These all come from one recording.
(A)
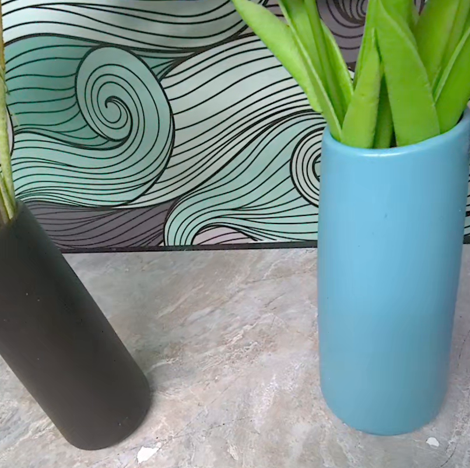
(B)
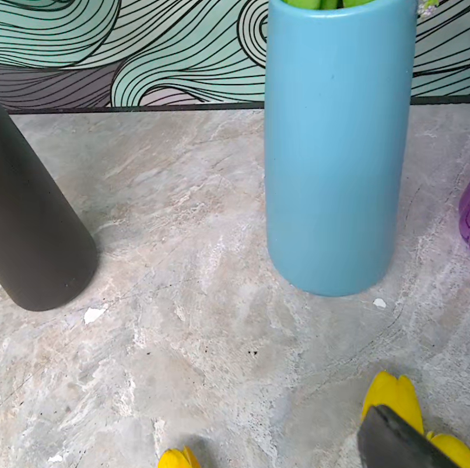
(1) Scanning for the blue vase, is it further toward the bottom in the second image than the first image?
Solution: No
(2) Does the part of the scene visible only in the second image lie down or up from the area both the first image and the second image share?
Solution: Down
